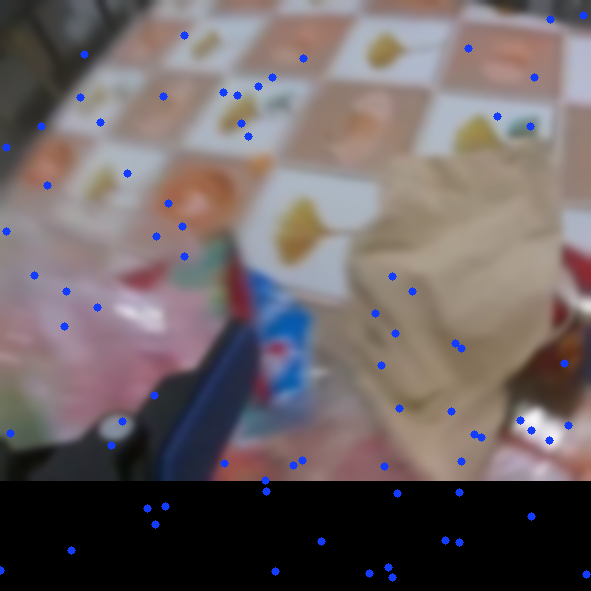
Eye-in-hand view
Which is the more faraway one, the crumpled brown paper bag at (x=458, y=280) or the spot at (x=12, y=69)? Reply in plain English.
The spot at (x=12, y=69), by depth.
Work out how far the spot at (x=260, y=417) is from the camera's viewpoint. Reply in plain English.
Somewhere near 23.7 cm.
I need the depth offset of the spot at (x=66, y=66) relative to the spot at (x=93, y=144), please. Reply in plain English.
The gap is 116.6 cm.
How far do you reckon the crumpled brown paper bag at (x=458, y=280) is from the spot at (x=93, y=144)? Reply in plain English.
38.2 cm
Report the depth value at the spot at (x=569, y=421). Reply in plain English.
20.5 cm from the camera.
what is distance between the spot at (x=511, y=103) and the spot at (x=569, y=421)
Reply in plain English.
Somewhere around 23.1 cm.
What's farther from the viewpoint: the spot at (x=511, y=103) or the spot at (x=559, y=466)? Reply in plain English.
The spot at (x=511, y=103), I'd say.
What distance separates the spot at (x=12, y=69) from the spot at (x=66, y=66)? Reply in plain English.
Somewhere around 23.4 cm.
